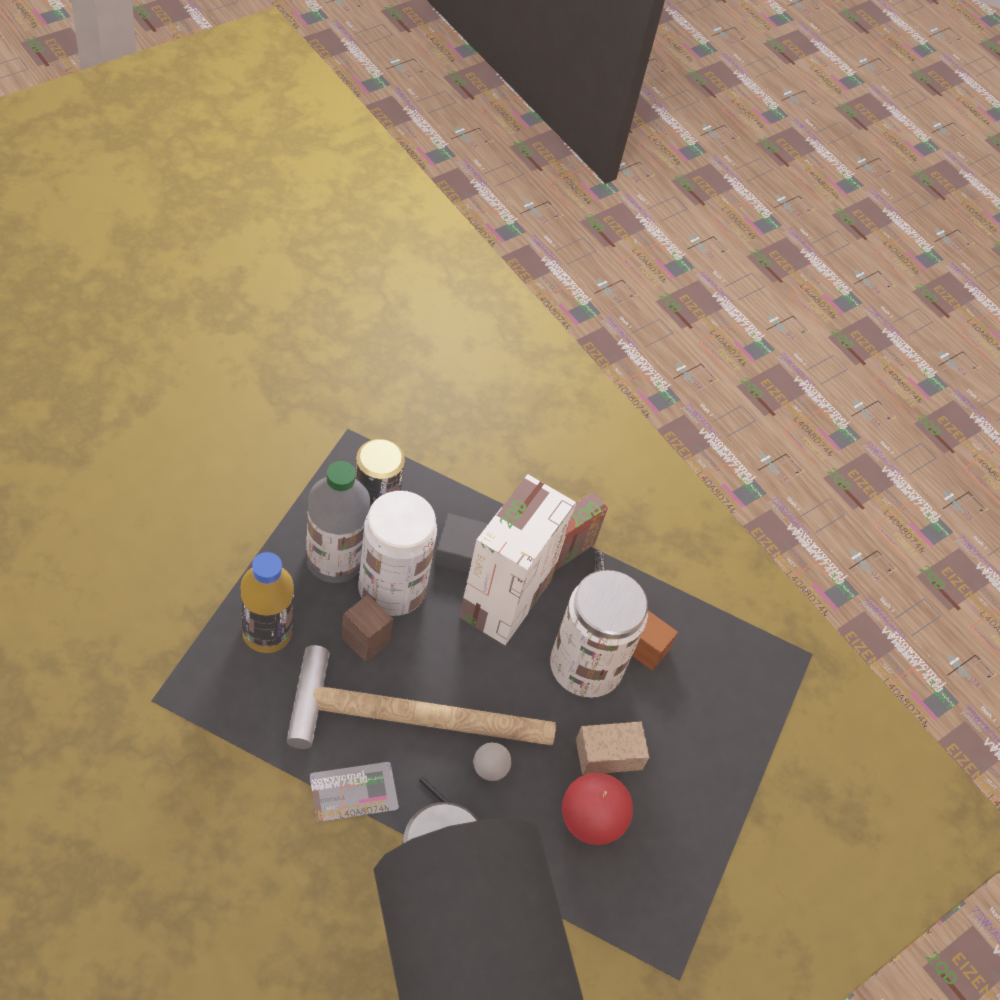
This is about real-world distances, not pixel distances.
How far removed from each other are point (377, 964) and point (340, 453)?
613 millimetres

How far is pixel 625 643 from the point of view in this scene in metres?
1.480

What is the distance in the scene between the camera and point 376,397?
1779 millimetres

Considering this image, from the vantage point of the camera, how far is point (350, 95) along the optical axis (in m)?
2.080

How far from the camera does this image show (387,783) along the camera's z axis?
1495mm

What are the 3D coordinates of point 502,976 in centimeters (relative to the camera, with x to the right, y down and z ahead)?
(0.1, 27.4, 81.7)

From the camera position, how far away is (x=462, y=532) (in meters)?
1.642

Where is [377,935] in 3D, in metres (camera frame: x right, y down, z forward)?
(-0.121, 0.431, 1.408)

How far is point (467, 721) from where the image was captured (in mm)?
1522

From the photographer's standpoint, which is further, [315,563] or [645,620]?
[315,563]

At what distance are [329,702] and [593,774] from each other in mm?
290

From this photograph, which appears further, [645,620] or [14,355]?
[14,355]

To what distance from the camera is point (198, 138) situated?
78.32 inches

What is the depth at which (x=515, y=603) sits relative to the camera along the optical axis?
1.529 metres

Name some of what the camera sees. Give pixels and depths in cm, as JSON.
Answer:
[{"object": "block", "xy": [458, 542], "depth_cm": 163.4}, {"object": "box", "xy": [612, 748], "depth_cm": 151.4}]

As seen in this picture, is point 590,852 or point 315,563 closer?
point 590,852

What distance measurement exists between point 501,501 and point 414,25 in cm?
196.7

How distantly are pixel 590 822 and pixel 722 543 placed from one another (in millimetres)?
433
